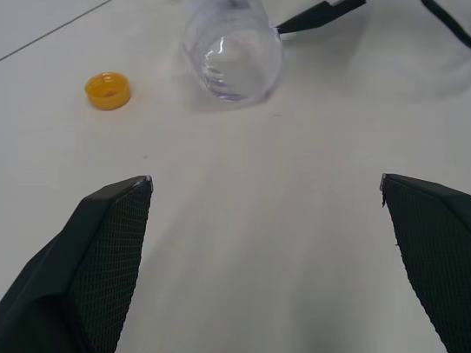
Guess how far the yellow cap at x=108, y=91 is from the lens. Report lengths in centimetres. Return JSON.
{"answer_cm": 26.9}
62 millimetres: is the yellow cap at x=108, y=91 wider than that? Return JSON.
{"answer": false}
